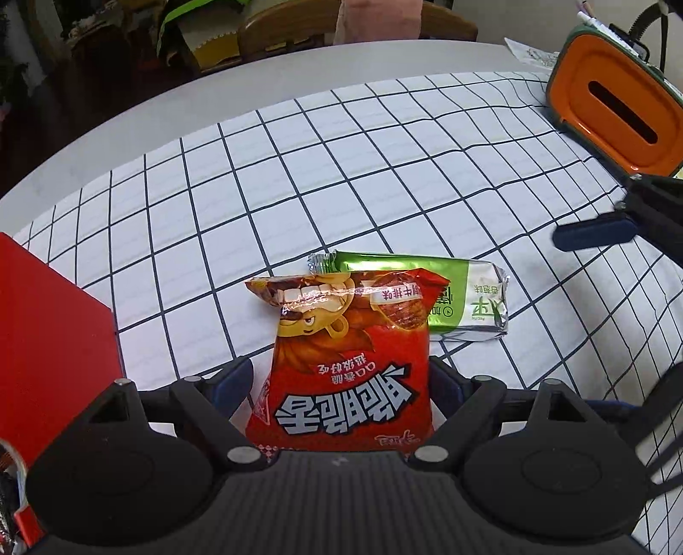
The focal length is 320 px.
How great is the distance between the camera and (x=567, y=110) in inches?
10.02

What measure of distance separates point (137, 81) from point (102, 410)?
243.7 cm

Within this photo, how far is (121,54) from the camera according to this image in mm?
1828

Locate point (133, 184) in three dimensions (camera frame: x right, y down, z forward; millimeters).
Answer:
(-178, -87, 227)

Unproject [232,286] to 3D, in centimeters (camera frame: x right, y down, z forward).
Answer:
(-6.6, 0.1, 19.2)

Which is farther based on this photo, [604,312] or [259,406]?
[604,312]

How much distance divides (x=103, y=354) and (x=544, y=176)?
0.377 meters

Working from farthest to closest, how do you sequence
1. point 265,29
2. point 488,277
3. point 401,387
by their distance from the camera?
point 265,29 > point 488,277 > point 401,387

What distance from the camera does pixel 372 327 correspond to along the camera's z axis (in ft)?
0.440

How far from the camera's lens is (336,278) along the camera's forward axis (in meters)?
0.139

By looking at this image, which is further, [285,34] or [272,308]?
[285,34]

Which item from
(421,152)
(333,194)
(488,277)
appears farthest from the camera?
(421,152)

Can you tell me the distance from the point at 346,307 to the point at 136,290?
5.96 inches

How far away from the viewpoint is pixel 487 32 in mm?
659

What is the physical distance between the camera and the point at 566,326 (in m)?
0.185

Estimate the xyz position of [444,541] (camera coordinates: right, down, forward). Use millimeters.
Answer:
(17, 41, 36)

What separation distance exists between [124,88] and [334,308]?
2.435 m

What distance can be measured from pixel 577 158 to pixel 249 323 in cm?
36.8

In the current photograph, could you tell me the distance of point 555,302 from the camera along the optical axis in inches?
7.61

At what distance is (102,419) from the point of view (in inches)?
2.52

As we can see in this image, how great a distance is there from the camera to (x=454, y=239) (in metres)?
0.211

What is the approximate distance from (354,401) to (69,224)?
0.284 metres

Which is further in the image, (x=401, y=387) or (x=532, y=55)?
(x=532, y=55)
